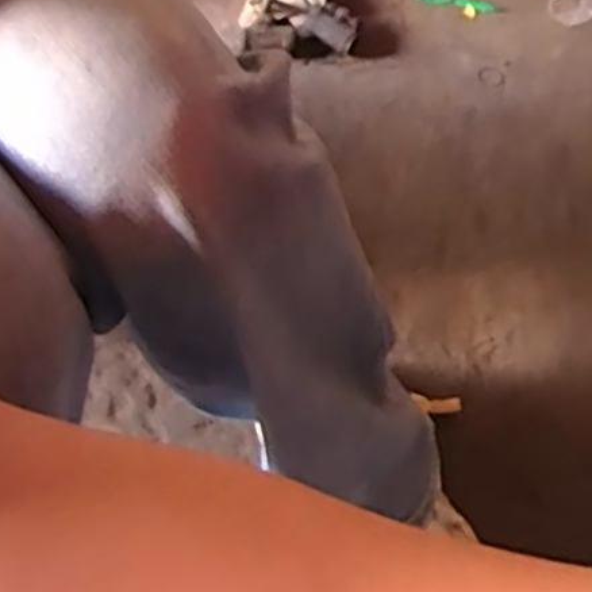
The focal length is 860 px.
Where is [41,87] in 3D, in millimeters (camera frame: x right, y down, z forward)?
(-93, -76, 303)

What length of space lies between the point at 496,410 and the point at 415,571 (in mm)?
565

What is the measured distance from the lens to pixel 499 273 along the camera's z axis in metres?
0.849

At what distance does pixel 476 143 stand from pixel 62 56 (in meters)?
0.706

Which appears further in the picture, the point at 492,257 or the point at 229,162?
the point at 492,257

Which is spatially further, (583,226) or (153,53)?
(583,226)

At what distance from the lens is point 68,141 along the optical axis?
30.3 cm

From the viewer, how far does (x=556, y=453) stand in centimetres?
75.4

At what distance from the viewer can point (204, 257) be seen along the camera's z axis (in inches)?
13.17

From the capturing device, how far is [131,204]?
1.036 feet

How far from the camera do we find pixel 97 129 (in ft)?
0.988

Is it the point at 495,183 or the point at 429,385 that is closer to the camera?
the point at 429,385

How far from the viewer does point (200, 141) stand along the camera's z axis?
0.316 meters

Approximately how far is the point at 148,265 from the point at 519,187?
0.645m

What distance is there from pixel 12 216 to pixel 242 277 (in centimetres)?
9.8

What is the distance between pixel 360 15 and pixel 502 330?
443 millimetres

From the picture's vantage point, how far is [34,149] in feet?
1.013

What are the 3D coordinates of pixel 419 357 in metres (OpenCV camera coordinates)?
(0.109, 0.053, 0.797)

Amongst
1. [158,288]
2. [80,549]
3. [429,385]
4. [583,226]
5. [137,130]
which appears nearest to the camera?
[80,549]

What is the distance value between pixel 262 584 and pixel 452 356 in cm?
60.8

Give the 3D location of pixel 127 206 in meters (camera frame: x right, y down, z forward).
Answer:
(-0.063, -0.034, 0.316)

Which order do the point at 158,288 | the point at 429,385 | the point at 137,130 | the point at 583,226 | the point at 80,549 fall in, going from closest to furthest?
the point at 80,549 → the point at 137,130 → the point at 158,288 → the point at 429,385 → the point at 583,226

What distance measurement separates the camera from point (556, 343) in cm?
81.2
